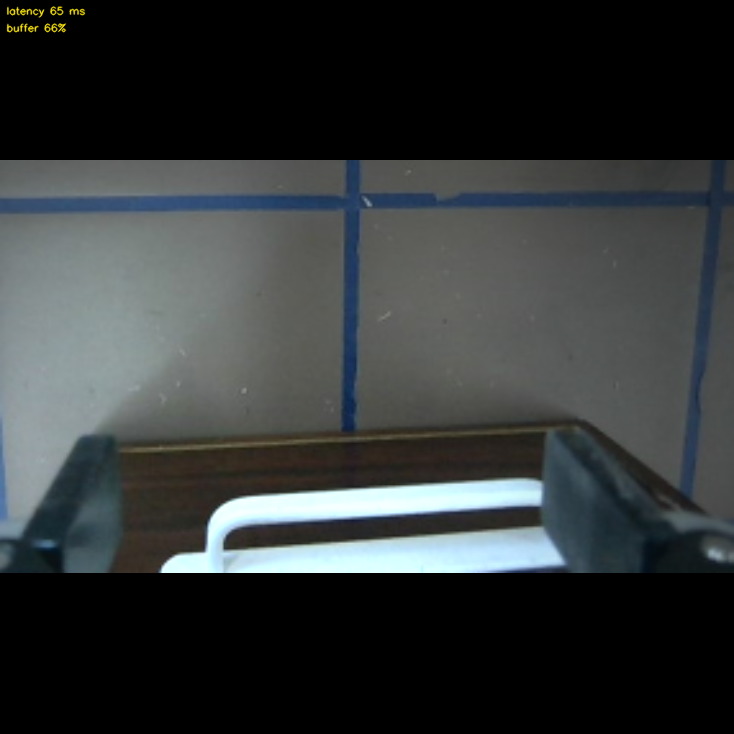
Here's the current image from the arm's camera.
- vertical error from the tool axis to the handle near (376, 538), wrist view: down 5.6 inches
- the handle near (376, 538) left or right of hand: right
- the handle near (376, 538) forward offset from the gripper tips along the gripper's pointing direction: 7.3 inches
